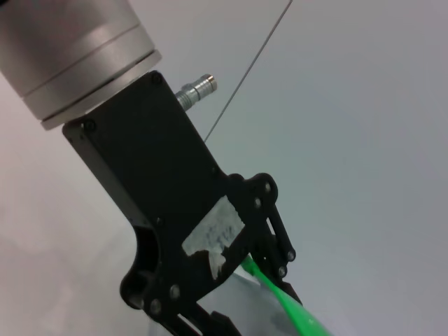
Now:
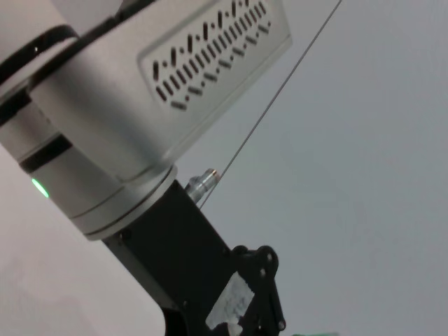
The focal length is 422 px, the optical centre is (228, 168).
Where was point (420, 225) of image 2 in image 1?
[427, 161]
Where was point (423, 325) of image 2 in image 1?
[429, 263]
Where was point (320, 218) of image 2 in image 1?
[321, 161]
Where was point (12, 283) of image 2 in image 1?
out of view
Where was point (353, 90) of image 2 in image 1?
[356, 23]
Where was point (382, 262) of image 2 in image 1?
[386, 202]
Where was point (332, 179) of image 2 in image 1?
[334, 120]
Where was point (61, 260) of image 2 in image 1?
[52, 207]
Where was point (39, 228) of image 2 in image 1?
[28, 176]
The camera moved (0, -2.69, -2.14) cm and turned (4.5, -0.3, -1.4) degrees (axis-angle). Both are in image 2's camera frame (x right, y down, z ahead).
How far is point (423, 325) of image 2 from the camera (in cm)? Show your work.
Match in image 1: (429, 263)
Lens distortion: small
Without the rotation = (429, 263) rotated by (-4.5, 0.3, 1.4) degrees = (433, 304)
Parallax in y = 304 - 325 = -21 px
Pixels from centre = 304 - 168 = 136 px
Depth = (focal length × move down - pixels from centre × move ahead) / parallax = (422 × (-2.69) - 136 × (-2.14)) / (-21) = (-1135.18 - (-291.04)) / (-21) = -844.14 / (-21) = 40.2 cm
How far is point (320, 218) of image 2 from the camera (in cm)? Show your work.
Match in image 1: (321, 161)
Lens distortion: small
Without the rotation = (321, 161) rotated by (-4.5, 0.3, 1.4) degrees = (323, 196)
Parallax in y = 196 - 218 = -22 px
Pixels from centre = 196 - 168 = 28 px
Depth = (focal length × move down - pixels from centre × move ahead) / parallax = (422 × (-2.69) - 28 × (-2.14)) / (-22) = (-1135.18 - (-59.92)) / (-22) = -1075.26 / (-22) = 48.9 cm
